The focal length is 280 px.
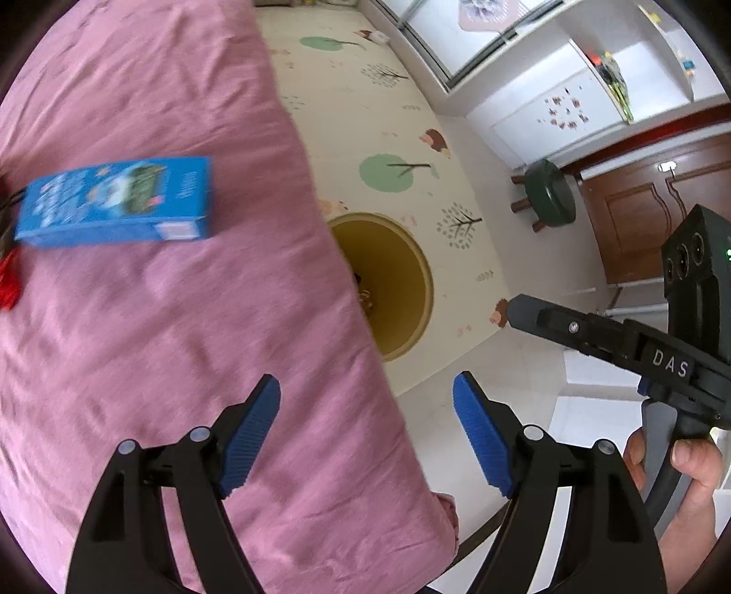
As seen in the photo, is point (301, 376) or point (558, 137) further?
point (558, 137)

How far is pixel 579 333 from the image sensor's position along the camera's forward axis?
4.17 inches

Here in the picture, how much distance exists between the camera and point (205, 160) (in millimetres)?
144

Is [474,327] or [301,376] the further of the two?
[474,327]

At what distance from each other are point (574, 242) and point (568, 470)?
2.051 meters

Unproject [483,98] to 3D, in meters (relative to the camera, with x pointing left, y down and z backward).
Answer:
(-0.542, -0.961, -0.955)

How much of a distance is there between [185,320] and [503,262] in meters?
1.179

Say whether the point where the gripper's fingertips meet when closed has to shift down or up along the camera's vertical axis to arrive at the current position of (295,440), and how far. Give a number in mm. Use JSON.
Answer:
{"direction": "down", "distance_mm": 68}

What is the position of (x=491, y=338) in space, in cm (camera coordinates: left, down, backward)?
(-49.6, 13.0, -103.2)

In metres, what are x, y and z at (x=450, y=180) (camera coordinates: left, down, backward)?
(-0.333, -0.496, -1.002)

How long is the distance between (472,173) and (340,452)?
121.6 cm

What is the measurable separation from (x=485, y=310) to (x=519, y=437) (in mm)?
1024

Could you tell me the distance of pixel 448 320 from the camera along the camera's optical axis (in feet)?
3.038

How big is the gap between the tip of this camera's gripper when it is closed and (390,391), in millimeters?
128

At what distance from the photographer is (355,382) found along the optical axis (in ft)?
0.727

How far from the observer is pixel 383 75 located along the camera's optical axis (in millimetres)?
933

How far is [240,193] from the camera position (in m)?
0.198

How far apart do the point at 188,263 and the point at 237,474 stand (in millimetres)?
163

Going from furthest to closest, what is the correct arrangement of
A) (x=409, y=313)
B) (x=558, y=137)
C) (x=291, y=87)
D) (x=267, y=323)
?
1. (x=558, y=137)
2. (x=291, y=87)
3. (x=409, y=313)
4. (x=267, y=323)

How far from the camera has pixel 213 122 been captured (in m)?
0.186

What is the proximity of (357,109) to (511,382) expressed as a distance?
1.269m

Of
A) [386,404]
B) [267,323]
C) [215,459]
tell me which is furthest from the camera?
[386,404]

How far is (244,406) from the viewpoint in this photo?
3.42 inches

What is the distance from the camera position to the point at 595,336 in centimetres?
9.7

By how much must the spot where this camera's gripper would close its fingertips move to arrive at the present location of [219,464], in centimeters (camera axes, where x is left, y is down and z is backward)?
(4.1, 1.0, 6.8)

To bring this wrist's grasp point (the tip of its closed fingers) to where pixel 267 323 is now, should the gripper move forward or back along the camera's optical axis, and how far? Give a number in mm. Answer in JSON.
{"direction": "forward", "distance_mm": 67}

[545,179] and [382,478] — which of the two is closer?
[382,478]
